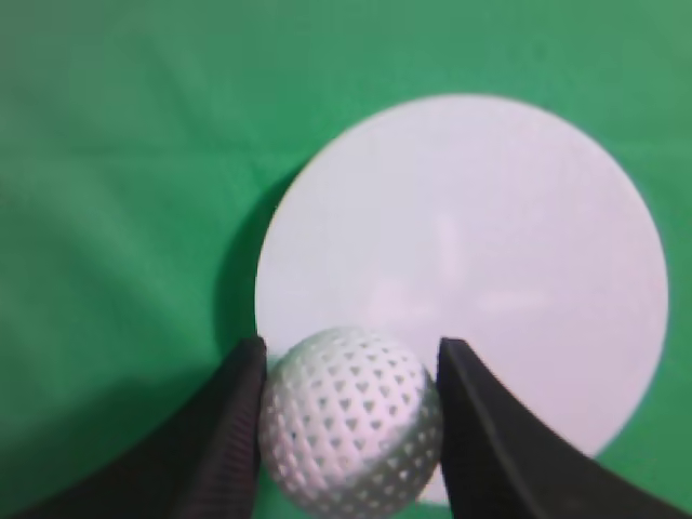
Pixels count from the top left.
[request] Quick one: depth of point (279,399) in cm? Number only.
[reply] 10.2
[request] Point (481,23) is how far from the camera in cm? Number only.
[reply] 16.2
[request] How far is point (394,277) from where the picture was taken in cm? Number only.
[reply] 16.6
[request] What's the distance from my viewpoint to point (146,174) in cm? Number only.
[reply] 18.8
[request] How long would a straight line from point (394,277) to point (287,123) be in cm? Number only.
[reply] 6.2
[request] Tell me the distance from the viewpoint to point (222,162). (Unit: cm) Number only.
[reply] 18.2
